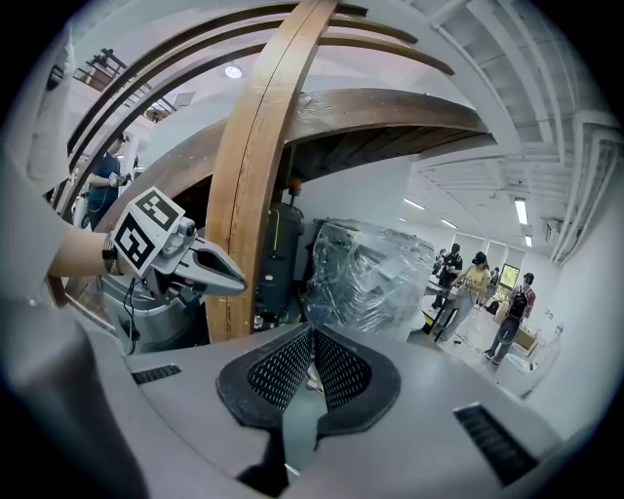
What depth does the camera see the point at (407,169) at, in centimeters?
That's 189.0 centimeters.
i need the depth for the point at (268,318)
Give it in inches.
Its depth is about 47.2 inches.
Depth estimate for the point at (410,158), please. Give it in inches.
Roughly 72.7 inches.
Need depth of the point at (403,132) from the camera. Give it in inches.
Roughly 27.8 inches from the viewpoint.
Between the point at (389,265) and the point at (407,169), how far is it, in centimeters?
That's roughly 215.4 centimeters.
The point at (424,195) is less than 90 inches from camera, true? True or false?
False.
